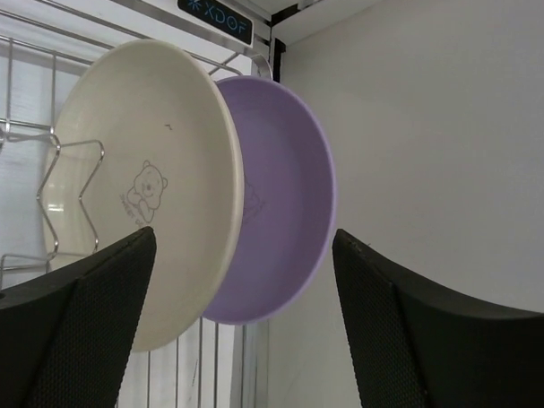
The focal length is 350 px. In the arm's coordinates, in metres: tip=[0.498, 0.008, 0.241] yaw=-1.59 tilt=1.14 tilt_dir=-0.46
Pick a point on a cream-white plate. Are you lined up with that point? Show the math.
Cream-white plate: at (168, 175)
Spot straight below the gripper: (112, 230)
Error right in the image ≈ 0.018 m
Error up in the image ≈ 0.037 m
Image right, in the arm's axes = (cos(yaw), sin(yaw)) = (cos(-1.59), sin(-1.59)) = (-0.019, -1.000)
Image up, in the arm's axes = (-sin(yaw), cos(yaw)) = (1.000, -0.019)
Move = error right × image right + error up × image up = 0.018 × (-0.019, -1.000) + 0.037 × (1.000, -0.019) = (0.037, -0.019) m
Target = tip + move = (0.498, 0.008) + (0.037, -0.019) = (0.535, -0.011) m
Distance to move = √(0.037² + (-0.019)²) = 0.042 m
Lined up (within 0.02 m)? 0.042 ≥ 0.02, so no
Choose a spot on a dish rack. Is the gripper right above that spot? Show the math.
Dish rack: at (12, 136)
Spot straight below the gripper: (112, 230)
Error right in the image ≈ -0.056 m
Error up in the image ≈ 0.072 m
Image right, in the arm's axes = (cos(yaw), sin(yaw)) = (cos(-1.59), sin(-1.59)) = (-0.019, -1.000)
Image up, in the arm's axes = (-sin(yaw), cos(yaw)) = (1.000, -0.019)
Move = error right × image right + error up × image up = -0.056 × (-0.019, -1.000) + 0.072 × (1.000, -0.019) = (0.073, 0.055) m
Target = tip + move = (0.498, 0.008) + (0.073, 0.055) = (0.571, 0.063) m
Distance to move = √(0.073² + 0.055²) = 0.091 m
Lined up (within 0.02 m)? 0.091 ≥ 0.02, so no
